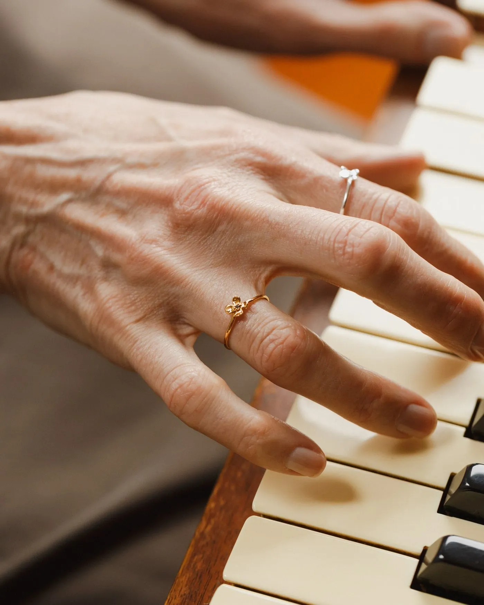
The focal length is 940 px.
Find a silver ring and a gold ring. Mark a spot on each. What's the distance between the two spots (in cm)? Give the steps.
Silver ring: at (349, 183), depth ≈ 30.8 cm
Gold ring: at (238, 312), depth ≈ 29.1 cm
Gap in the image plane ≈ 5.5 cm
Depth gap = 30.8 - 29.1 = 1.7 cm
Total distance = √(gap in the image plane² + depth gap²) = √(5.5² + 1.7²) = 5.8 cm
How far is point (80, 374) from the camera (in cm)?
38.2
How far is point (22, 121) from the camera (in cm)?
35.5
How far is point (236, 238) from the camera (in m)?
0.302
